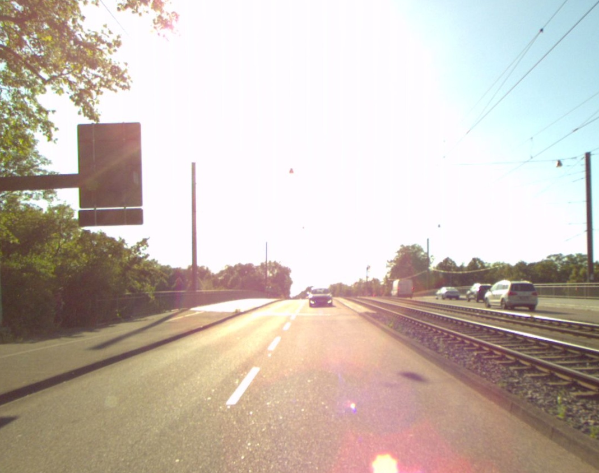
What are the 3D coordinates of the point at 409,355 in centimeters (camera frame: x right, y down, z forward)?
(246, 266, 1103)

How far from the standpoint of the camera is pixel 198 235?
40645 mm

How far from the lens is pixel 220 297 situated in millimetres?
47622

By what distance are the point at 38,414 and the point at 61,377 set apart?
7.28ft

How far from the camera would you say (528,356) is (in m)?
10.4

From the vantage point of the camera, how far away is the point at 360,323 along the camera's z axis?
20058mm

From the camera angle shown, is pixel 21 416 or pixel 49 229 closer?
pixel 21 416

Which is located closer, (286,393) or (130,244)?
(286,393)

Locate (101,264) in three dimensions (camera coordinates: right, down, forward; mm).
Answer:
(-8355, 1285, 21780)

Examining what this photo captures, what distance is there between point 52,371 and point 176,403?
3.65 metres

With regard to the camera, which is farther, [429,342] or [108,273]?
[108,273]

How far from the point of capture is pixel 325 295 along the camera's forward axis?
129ft

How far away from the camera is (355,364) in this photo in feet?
33.3

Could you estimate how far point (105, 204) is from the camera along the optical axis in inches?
605

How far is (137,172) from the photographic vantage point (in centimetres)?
1548

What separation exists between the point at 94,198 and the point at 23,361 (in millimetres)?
5854

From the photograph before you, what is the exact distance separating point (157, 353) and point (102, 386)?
427 cm

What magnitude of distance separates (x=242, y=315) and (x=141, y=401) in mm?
20795

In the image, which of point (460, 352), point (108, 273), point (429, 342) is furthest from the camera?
point (108, 273)

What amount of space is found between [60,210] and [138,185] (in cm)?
808

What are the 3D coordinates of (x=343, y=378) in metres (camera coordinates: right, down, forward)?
(0.76, 2.48, 8.64)

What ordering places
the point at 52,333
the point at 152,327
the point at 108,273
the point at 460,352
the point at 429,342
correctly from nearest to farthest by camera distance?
the point at 460,352, the point at 429,342, the point at 52,333, the point at 152,327, the point at 108,273

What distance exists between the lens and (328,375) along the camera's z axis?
9.22 metres
